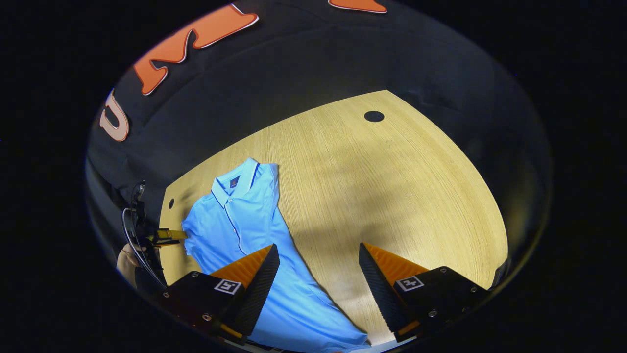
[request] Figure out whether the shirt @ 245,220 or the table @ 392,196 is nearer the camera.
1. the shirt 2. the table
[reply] 2
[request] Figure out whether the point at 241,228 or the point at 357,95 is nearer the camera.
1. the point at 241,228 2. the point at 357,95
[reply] 1
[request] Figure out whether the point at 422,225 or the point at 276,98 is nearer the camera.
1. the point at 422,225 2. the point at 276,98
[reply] 1
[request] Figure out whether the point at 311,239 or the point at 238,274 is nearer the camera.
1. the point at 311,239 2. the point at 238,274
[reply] 2
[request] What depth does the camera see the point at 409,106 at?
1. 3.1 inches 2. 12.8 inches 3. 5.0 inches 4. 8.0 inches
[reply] 2
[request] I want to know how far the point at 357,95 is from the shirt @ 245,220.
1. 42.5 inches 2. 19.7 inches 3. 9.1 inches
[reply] 2
